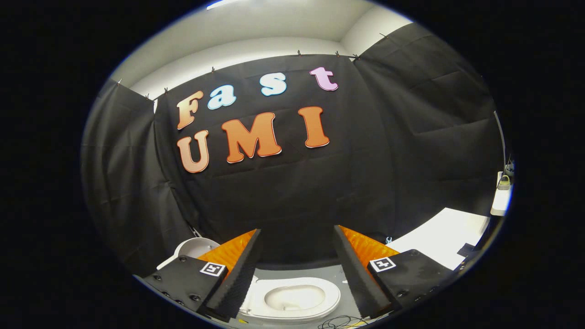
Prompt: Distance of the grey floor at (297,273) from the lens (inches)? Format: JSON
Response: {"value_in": 39.8}

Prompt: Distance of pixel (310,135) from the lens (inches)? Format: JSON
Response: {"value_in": 37.4}

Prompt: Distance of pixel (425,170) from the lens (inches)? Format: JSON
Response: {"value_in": 29.4}

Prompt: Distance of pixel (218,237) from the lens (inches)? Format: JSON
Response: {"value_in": 40.6}

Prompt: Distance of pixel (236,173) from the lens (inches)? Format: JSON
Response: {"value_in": 37.3}

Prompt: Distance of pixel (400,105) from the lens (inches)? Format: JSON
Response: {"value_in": 31.5}

